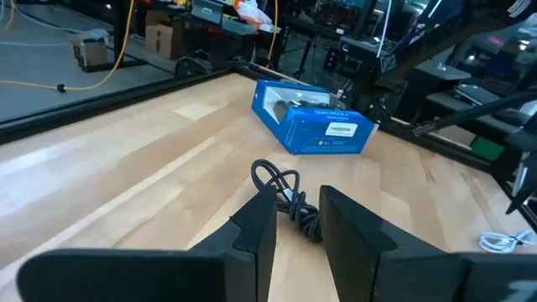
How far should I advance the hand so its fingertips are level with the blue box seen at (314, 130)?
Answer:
0.349 m.
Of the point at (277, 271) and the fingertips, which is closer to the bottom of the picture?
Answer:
The point at (277, 271).
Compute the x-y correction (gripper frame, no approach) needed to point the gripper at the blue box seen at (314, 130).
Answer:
0.061 m right and 0.065 m down.
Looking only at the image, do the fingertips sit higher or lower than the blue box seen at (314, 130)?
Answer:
Lower.
